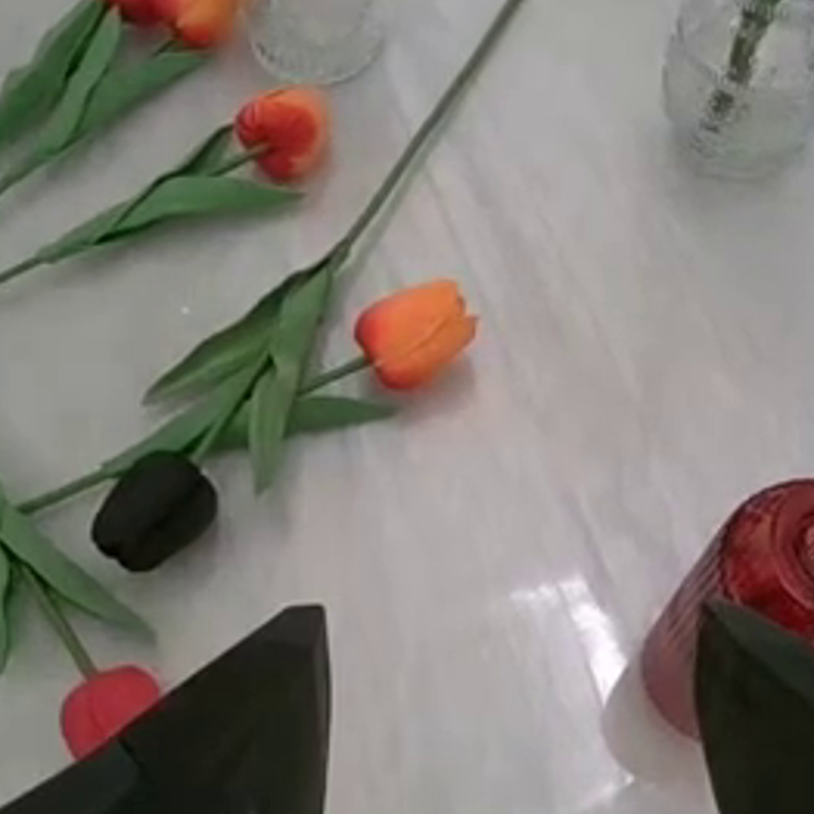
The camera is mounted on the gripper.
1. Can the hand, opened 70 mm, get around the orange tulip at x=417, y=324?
yep
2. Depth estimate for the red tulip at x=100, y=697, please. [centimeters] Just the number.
32.5
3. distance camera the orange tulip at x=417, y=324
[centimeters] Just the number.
37.4
